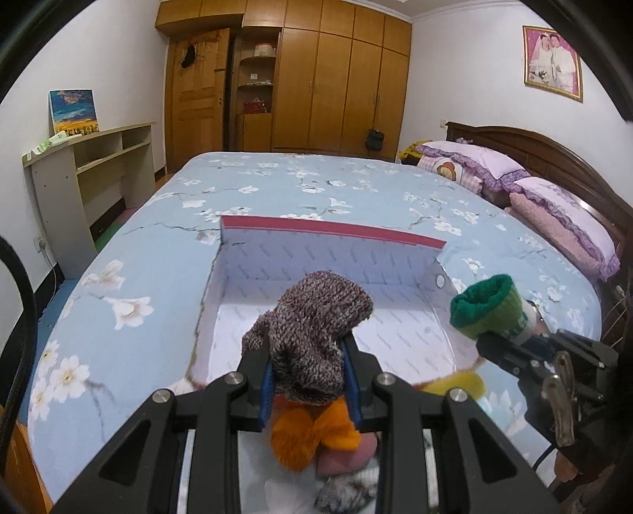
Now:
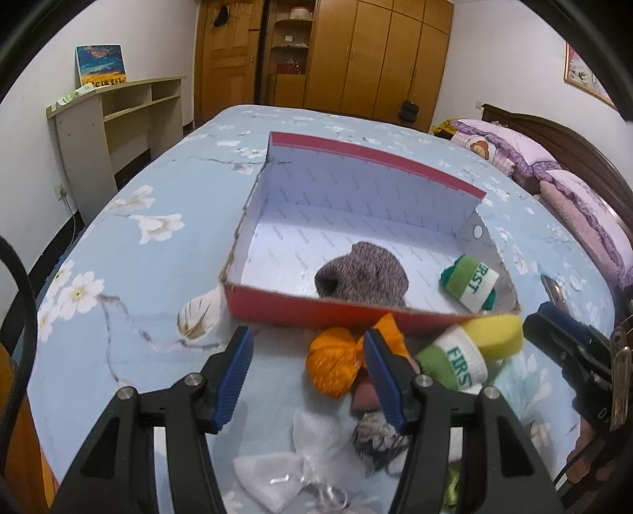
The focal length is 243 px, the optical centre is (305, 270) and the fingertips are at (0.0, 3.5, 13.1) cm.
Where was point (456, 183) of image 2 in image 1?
[413, 239]
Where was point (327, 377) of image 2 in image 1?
[289, 455]
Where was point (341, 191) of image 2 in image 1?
[297, 262]
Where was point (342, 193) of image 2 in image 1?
[299, 264]
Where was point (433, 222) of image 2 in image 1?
[394, 276]
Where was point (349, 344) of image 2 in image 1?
[307, 425]
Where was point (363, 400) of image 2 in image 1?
[326, 468]
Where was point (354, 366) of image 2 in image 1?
[312, 444]
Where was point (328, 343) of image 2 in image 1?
[288, 425]
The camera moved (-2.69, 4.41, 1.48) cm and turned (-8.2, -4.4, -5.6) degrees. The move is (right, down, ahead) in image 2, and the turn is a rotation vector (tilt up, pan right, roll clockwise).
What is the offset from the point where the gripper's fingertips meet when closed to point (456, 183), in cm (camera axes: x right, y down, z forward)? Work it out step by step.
Match in image 1: (413, 239)
Lens distortion: too large to triangulate
Depth ≈ 24.0 cm
Right of the camera ≈ 18.4 cm
Down from the camera ≈ -10.5 cm
From the fingertips = (right, down, depth) − fingertips = (18.4, -10.5, 24.0) − (0.0, 3.5, 13.1) = (18.4, -14.0, 10.9) cm
Between the fingers? no
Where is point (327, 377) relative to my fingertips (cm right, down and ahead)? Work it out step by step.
Match in image 1: (289, 455)
Lens distortion: too large to triangulate
Depth ≈ 13.9 cm
Right of the camera ≈ 1.4 cm
Down from the camera ≈ 6.7 cm
From the fingertips = (right, down, depth) − fingertips = (1.4, 6.7, 13.9) − (0.0, 3.5, 13.1) = (1.4, 3.2, 0.8) cm
Between the fingers? no
